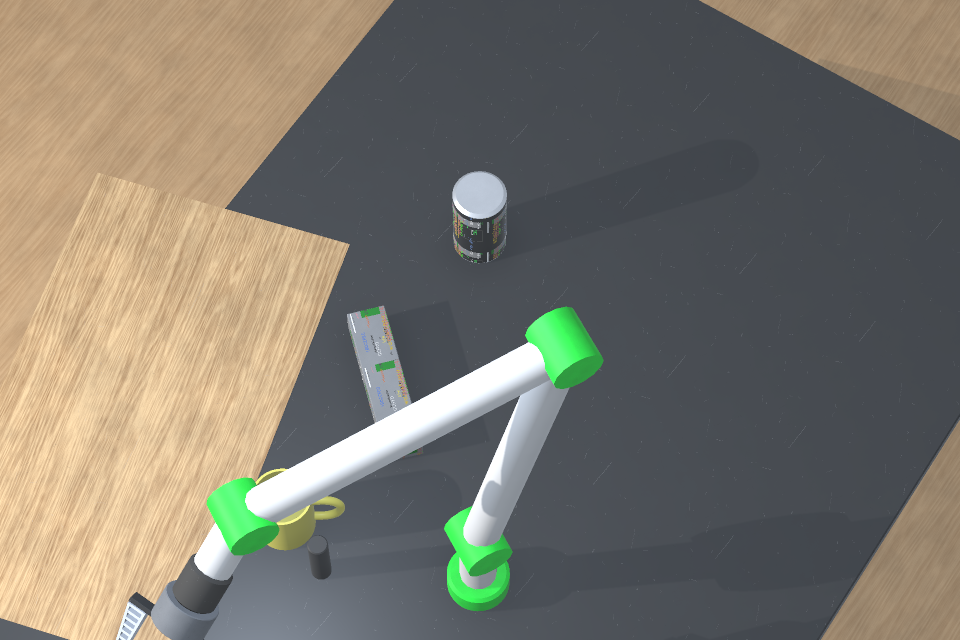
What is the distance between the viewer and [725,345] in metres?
3.08

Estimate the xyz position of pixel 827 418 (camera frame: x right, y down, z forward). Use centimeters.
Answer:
(42.0, 11.9, 303.7)

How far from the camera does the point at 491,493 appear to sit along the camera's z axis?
2.70 meters

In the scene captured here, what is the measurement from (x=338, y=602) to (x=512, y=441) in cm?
42.6

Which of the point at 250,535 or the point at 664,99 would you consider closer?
the point at 250,535

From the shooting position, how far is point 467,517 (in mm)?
2805

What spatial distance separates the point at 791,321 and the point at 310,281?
23.49 inches

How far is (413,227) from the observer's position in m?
3.16

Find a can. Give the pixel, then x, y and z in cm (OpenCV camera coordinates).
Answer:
(479, 216), at (-0.1, -12.5, 302.6)

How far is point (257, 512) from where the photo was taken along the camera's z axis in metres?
2.58

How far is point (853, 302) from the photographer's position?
3.11 meters

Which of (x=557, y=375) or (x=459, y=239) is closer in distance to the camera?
(x=557, y=375)

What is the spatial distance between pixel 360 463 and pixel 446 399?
115 mm

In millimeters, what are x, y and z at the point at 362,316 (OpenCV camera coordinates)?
(-143, -4, 3059)

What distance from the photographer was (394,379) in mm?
3021

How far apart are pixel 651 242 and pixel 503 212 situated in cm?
21.3

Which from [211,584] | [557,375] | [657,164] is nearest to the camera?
[557,375]

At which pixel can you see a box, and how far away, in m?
(379,364), 3.030 m

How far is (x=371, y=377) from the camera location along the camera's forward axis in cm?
302.2
